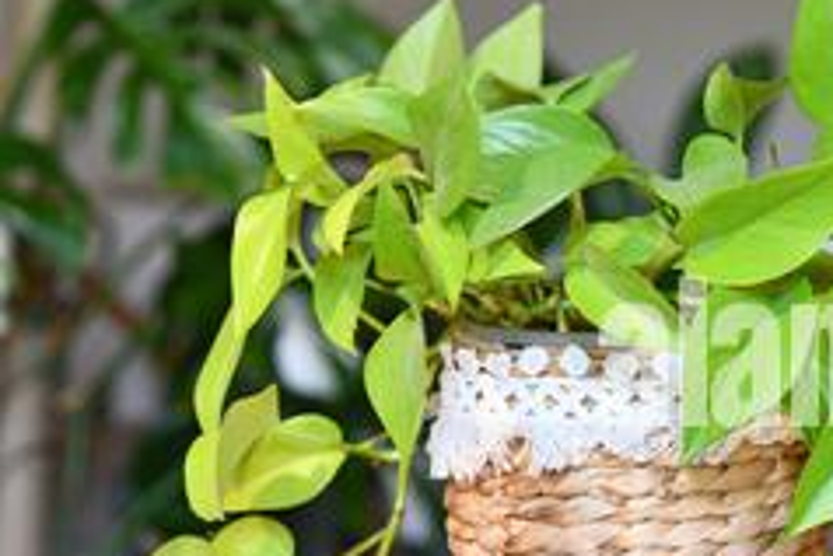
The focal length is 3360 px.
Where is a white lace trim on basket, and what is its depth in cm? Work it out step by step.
Location: (554, 410)
Opposite edges: (435, 417), (778, 428)
Apparent size = sqrt((778 - 435)^2 + (428 - 417)^2) = 343 px
Actual size: about 13.2 cm
Distance from the camera = focal length * actual size / apparent size = 3360 * 13.2 / 343 = 129.3 cm
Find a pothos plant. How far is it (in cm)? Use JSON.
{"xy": [775, 246], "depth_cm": 122.6}
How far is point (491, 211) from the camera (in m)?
1.25
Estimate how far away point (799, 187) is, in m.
1.22
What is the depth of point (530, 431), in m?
1.29
